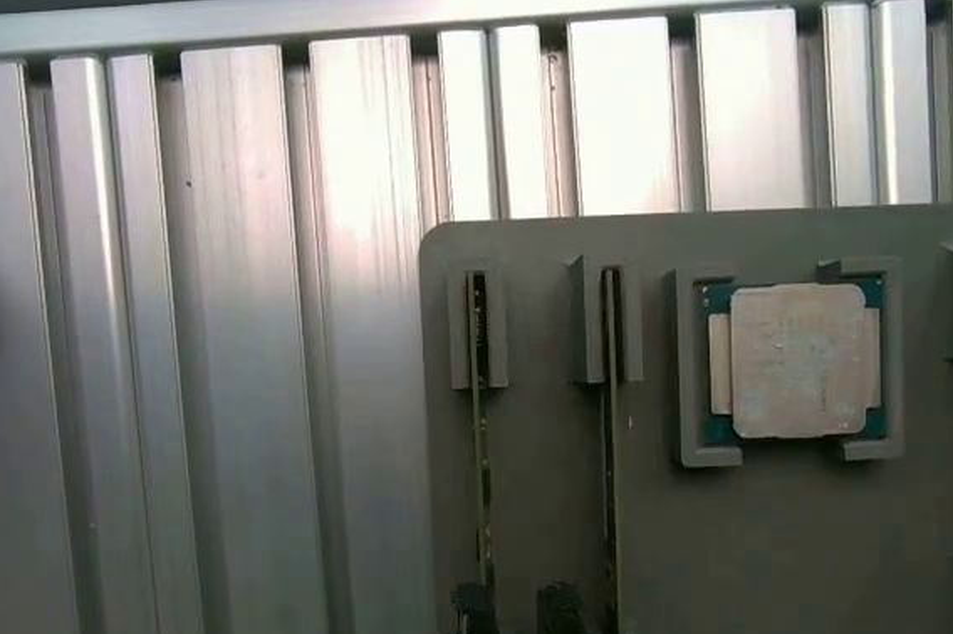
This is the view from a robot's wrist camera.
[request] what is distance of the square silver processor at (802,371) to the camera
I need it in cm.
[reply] 18.5 cm
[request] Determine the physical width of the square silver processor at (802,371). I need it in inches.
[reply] 1.6 in
